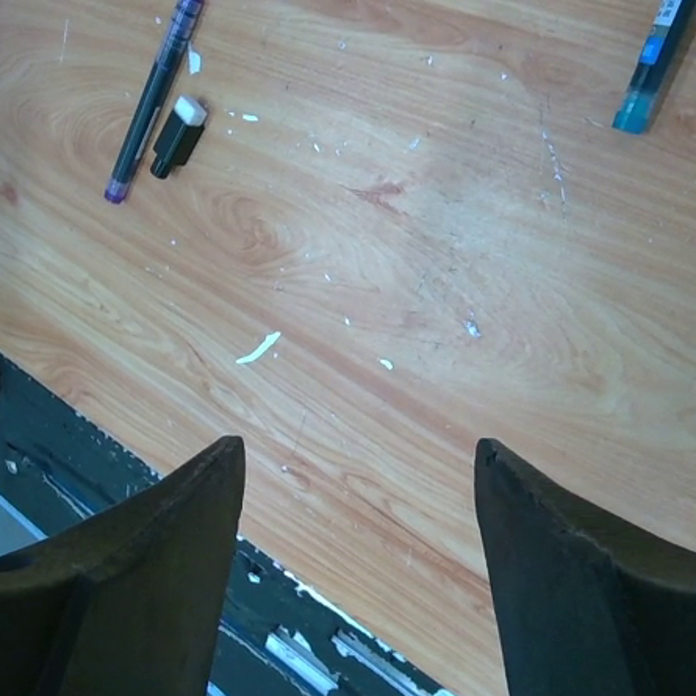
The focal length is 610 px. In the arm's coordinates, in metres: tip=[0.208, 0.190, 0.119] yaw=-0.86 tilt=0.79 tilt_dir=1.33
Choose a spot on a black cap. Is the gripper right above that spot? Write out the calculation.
Black cap: pixel (182, 132)
Going straight down, the gripper lands at: (485, 361)
Error right in the image ≈ -0.145 m
Error up in the image ≈ 0.093 m
Image right, in the arm's axes = (cos(yaw), sin(yaw)) = (cos(-0.86), sin(-0.86)) = (0.652, -0.758)
Image up, in the arm's axes = (-sin(yaw), cos(yaw)) = (0.758, 0.652)
Move = error right × image right + error up × image up = -0.145 × (0.652, -0.758) + 0.093 × (0.758, 0.652) = (-0.024, 0.171) m
New position = tip + move = (0.208, 0.190) + (-0.024, 0.171) = (0.184, 0.361) m
Distance to move = √((-0.024)² + 0.171²) = 0.173 m
Lined up (within 0.02 m)? 0.173 ≥ 0.02, so no
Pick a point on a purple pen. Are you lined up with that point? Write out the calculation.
Purple pen: pixel (157, 97)
Going straight down, the gripper lands at: (485, 361)
Error right in the image ≈ -0.166 m
Error up in the image ≈ 0.110 m
Image right, in the arm's axes = (cos(yaw), sin(yaw)) = (cos(-0.86), sin(-0.86)) = (0.652, -0.758)
Image up, in the arm's axes = (-sin(yaw), cos(yaw)) = (0.758, 0.652)
Move = error right × image right + error up × image up = -0.166 × (0.652, -0.758) + 0.110 × (0.758, 0.652) = (-0.025, 0.198) m
New position = tip + move = (0.208, 0.190) + (-0.025, 0.198) = (0.183, 0.388) m
Distance to move = √((-0.025)² + 0.198²) = 0.200 m
Lined up (within 0.02 m)? 0.200 ≥ 0.02, so no
